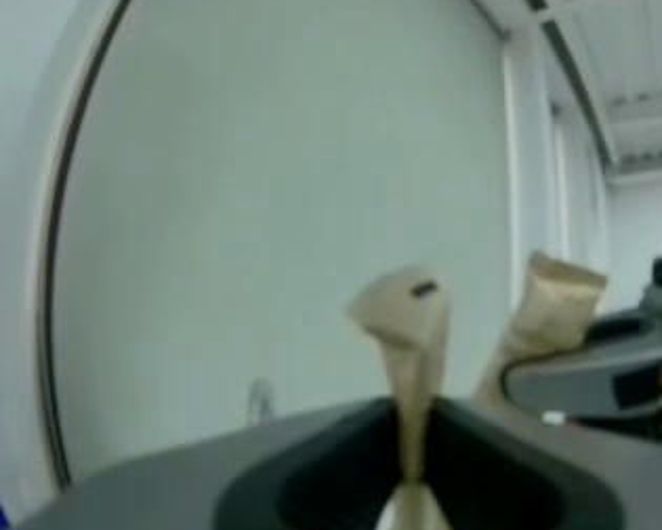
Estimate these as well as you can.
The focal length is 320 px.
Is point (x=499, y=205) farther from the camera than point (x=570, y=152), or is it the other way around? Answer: Point (x=570, y=152)
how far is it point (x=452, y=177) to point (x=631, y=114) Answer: 261.9 cm
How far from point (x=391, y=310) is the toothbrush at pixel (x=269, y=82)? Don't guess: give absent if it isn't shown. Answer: absent
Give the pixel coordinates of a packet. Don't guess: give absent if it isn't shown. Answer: (x=410, y=411)
